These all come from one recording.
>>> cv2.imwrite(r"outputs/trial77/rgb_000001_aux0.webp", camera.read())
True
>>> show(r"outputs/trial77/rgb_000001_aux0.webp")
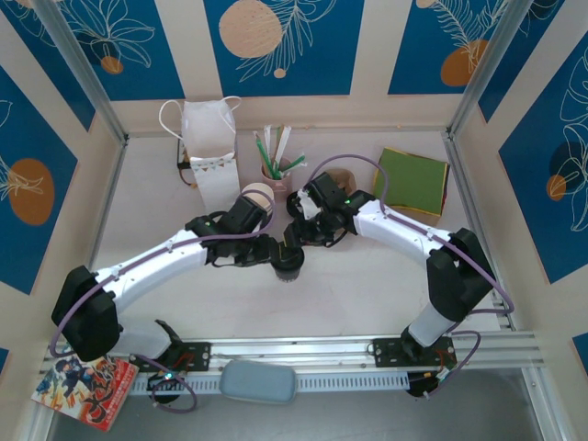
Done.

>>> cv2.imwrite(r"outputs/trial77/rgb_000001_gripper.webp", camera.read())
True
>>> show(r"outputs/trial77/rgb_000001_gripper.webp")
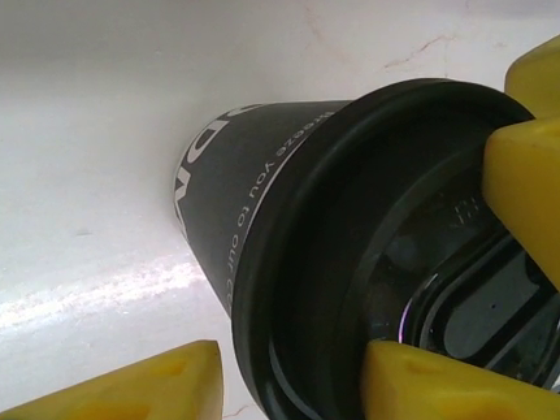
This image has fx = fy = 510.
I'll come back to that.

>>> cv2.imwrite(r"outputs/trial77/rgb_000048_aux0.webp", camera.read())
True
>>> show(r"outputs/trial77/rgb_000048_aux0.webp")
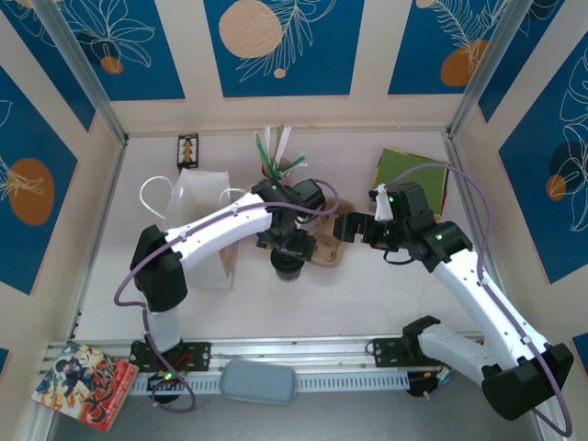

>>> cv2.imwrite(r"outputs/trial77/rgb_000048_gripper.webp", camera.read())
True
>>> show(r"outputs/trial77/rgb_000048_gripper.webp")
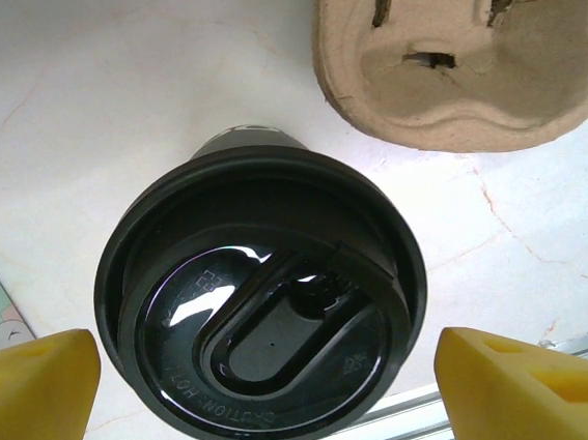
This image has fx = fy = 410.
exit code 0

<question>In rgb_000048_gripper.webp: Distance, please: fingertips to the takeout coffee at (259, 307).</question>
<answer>10 mm.</answer>
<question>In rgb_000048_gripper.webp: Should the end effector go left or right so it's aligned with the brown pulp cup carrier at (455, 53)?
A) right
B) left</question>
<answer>A)</answer>
